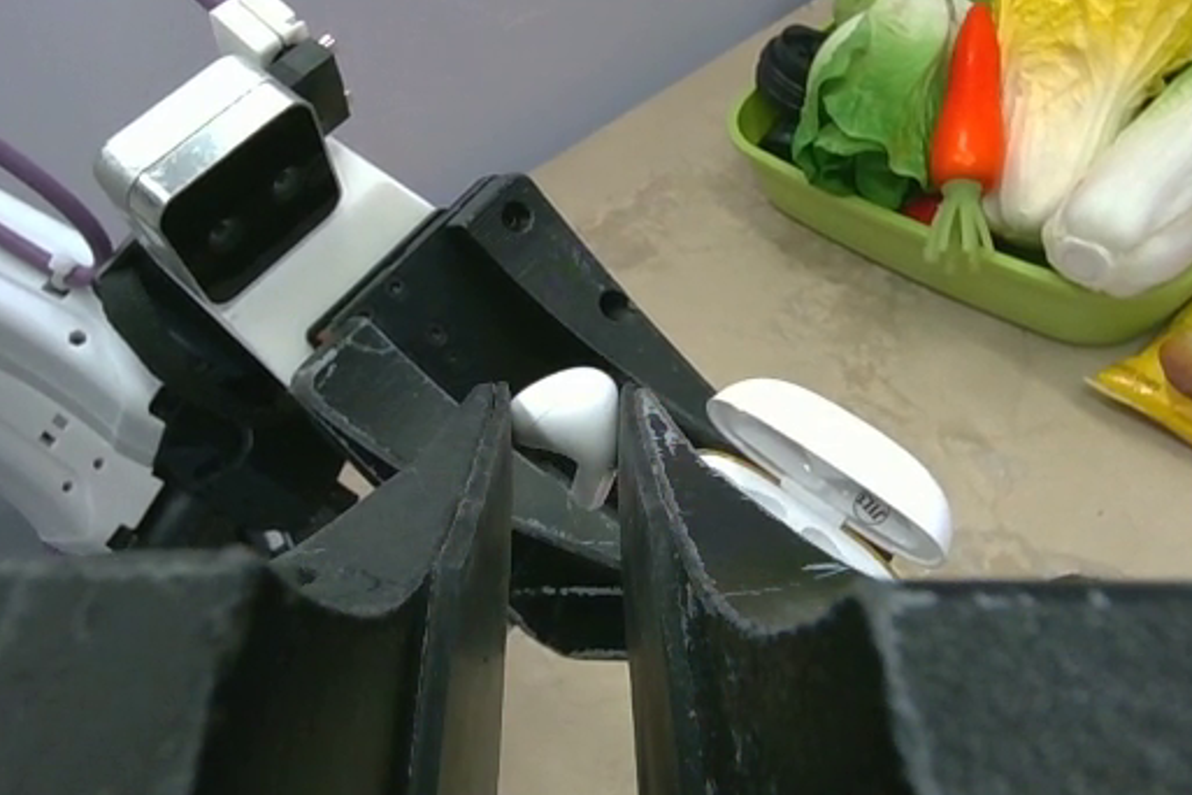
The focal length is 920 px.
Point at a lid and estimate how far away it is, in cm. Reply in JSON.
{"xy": [828, 456], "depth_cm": 17.2}
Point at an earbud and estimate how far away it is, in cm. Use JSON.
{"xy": [565, 414], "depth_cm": 14.0}
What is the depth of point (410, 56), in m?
0.778
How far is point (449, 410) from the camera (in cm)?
20.1
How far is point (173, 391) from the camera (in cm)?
32.1
